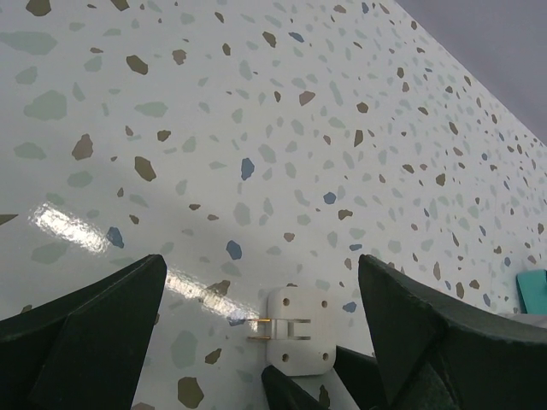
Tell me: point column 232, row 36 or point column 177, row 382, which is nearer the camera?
point column 177, row 382

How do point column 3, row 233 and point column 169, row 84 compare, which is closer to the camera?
point column 3, row 233

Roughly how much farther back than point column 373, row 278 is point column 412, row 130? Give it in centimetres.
30.0

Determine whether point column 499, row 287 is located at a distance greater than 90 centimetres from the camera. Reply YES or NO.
NO

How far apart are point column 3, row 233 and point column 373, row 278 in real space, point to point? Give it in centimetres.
21.4

